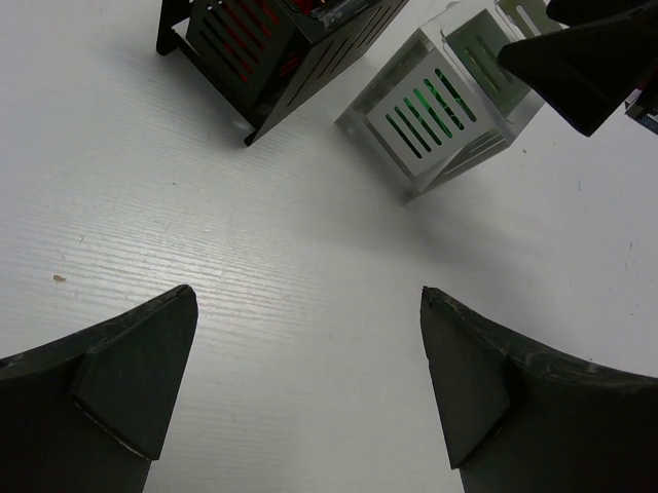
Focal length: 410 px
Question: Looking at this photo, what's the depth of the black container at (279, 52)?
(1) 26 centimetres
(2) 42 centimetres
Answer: (1) 26 centimetres

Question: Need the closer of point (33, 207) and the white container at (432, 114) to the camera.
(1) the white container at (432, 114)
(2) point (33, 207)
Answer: (2) point (33, 207)

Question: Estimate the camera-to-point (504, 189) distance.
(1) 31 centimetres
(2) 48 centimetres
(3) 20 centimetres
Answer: (2) 48 centimetres

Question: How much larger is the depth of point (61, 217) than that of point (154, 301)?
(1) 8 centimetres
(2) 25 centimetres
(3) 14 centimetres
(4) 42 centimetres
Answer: (3) 14 centimetres

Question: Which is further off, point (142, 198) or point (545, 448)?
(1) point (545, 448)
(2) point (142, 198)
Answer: (2) point (142, 198)

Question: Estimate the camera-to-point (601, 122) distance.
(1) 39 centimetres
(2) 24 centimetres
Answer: (2) 24 centimetres

